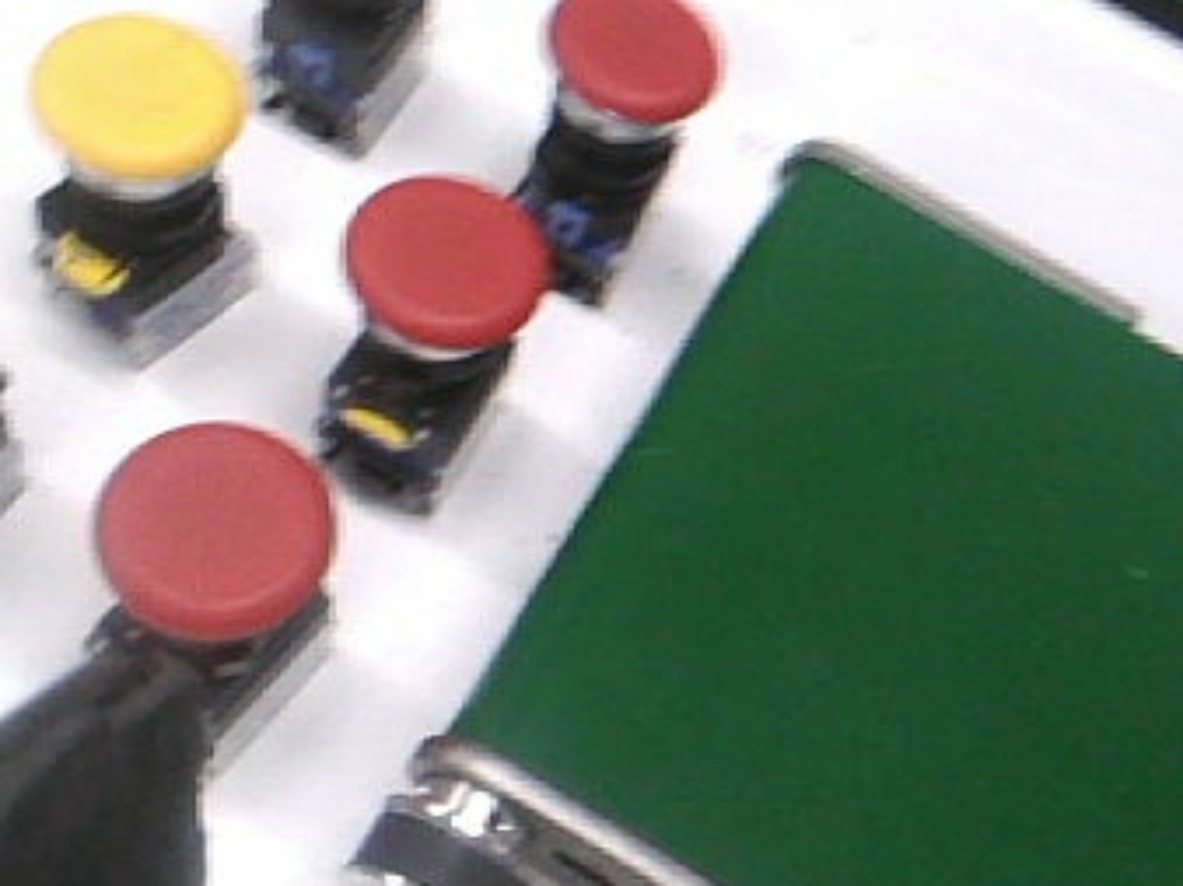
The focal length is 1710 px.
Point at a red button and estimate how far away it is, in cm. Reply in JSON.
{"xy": [211, 530], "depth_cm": 28.1}
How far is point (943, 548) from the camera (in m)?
0.322
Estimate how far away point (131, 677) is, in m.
0.100
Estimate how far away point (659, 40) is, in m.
0.359
